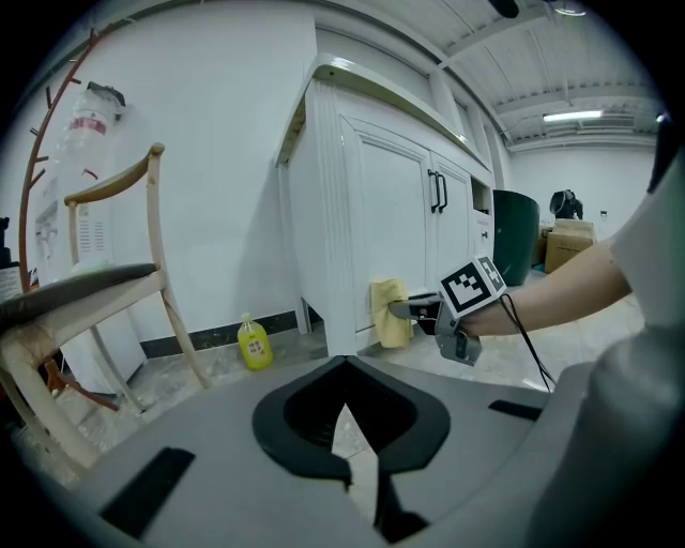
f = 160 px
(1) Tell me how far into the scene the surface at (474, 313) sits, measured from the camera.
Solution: ~19.1 cm
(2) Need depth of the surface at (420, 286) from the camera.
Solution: ~42.2 cm
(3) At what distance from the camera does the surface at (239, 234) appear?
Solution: ~59.2 cm
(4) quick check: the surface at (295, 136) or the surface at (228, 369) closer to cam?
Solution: the surface at (295, 136)
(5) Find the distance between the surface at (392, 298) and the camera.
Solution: ~31.3 cm
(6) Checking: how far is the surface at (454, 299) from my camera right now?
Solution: ~19.2 cm
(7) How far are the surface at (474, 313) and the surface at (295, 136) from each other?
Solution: ~61.7 cm
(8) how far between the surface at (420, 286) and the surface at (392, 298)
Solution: ~15.9 cm
